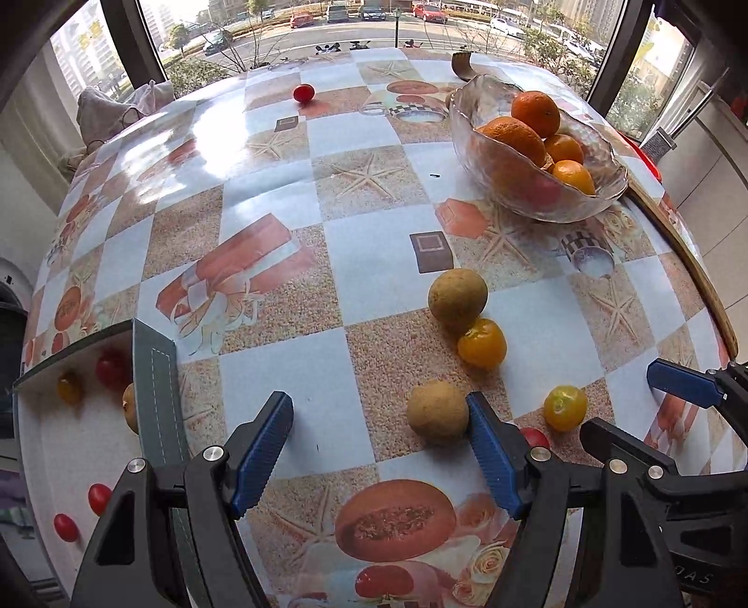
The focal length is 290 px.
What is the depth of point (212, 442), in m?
0.11
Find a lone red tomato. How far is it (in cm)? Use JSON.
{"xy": [302, 92], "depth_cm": 20.3}
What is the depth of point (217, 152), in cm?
18.9
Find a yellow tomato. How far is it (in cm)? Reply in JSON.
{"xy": [481, 342], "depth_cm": 11.3}
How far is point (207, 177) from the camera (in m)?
0.18
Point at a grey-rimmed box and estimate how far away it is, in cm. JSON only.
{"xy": [154, 373], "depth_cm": 10.5}
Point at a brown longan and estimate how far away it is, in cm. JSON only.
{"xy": [437, 410], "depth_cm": 10.2}
